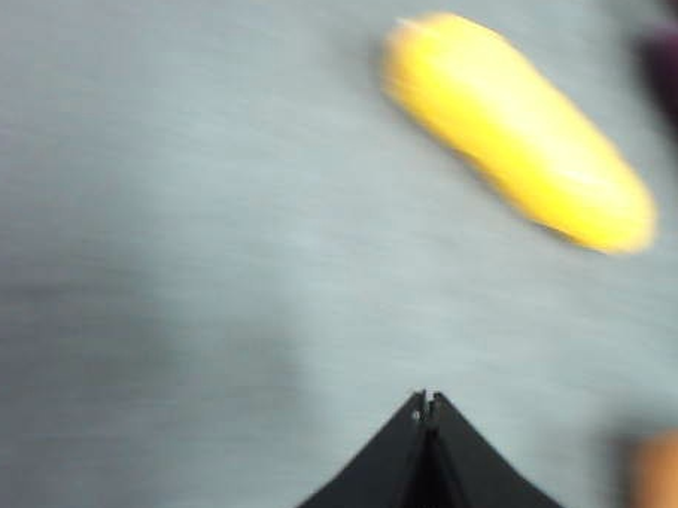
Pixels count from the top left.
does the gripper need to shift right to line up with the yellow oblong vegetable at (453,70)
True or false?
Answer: True.
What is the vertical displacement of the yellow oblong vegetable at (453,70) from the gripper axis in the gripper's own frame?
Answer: 5.5 centimetres up.
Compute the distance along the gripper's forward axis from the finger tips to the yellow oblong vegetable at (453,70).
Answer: 17.8 centimetres.
